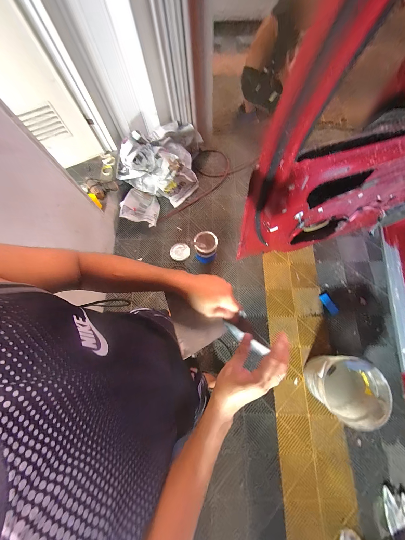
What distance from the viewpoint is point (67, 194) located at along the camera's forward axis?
0.956 m

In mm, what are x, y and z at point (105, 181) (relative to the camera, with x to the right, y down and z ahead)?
(-701, -637, 1389)

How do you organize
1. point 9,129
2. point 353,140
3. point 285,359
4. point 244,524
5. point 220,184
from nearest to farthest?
point 285,359 → point 353,140 → point 9,129 → point 244,524 → point 220,184

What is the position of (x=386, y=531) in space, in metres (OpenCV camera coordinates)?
(0.886, 1.259, 0.924)

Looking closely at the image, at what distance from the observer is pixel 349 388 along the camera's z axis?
1.114 meters

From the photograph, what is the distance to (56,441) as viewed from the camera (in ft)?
0.569

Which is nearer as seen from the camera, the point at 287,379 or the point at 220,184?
the point at 287,379

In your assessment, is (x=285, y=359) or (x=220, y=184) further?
(x=220, y=184)

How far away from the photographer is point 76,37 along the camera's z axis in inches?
41.86

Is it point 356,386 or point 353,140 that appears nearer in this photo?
point 353,140

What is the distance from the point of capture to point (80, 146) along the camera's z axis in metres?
1.273

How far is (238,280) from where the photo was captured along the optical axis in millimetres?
1434

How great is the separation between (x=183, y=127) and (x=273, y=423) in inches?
79.58

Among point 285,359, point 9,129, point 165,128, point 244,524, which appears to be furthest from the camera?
point 165,128

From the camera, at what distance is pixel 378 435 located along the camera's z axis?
3.643ft

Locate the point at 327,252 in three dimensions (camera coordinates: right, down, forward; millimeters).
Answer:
(919, -129, 1411)

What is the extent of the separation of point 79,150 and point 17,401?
5.313 feet

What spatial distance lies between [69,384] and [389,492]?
169.5 cm

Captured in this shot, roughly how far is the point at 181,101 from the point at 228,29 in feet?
2.726

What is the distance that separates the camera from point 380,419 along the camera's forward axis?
894mm

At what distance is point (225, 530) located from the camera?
1.004 m

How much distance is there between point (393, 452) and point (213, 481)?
99.9cm

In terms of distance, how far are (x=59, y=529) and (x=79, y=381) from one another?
101 mm
